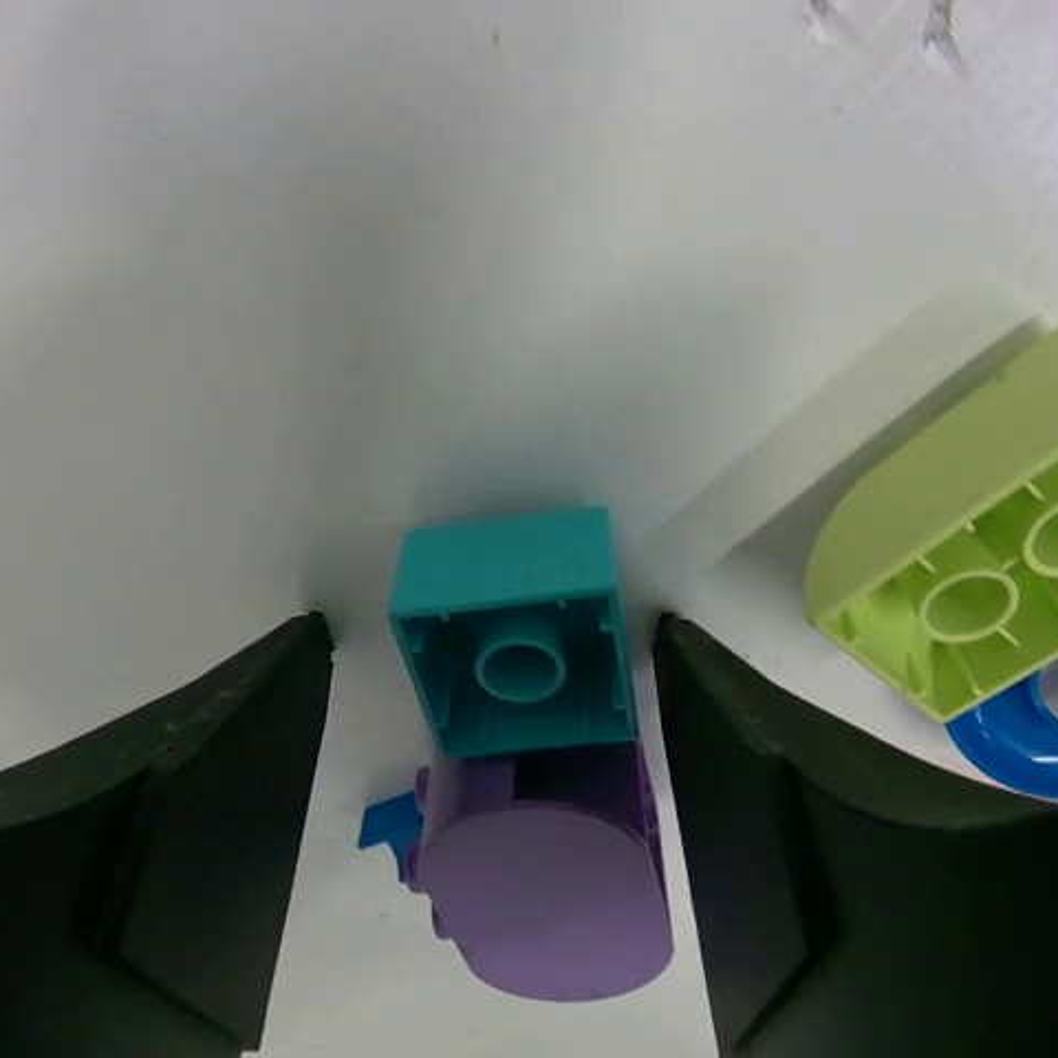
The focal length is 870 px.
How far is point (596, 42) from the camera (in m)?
0.10
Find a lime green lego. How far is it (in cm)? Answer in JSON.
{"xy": [1052, 505], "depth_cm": 10.8}
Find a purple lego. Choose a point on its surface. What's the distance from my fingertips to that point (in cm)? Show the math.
Where the fingertips would meet: pixel (489, 637), depth ≈ 14.9 cm
Purple lego: pixel (536, 860), depth ≈ 13.5 cm
Forward = object depth − fingertip depth = 13.5 − 14.9 = -1.4 cm
Right of the fingertips ≈ 0.8 cm
Down from the fingertips ≈ 3.3 cm
Straight-line distance = √(forward² + right² + down²) = √((-1.4)² + 0.8² + 3.3²) = 3.7 cm
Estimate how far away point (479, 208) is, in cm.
10.6
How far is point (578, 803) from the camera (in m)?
0.13
